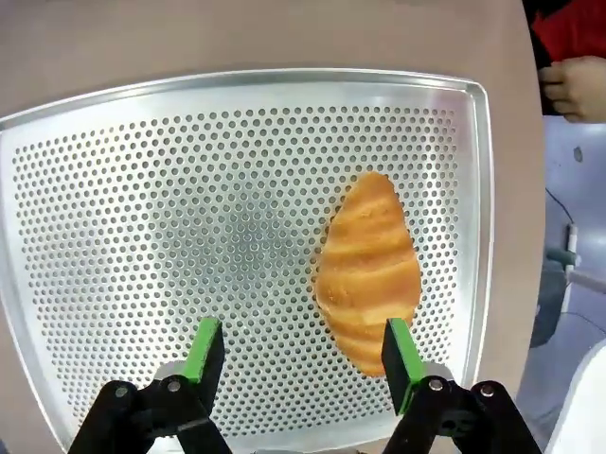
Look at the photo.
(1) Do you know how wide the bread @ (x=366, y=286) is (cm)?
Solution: 6.8 cm, roughly.
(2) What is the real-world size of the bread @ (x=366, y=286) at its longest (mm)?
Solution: Maybe 114 mm.
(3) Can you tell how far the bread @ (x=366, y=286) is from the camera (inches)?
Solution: The camera is 8.0 in from the bread @ (x=366, y=286).
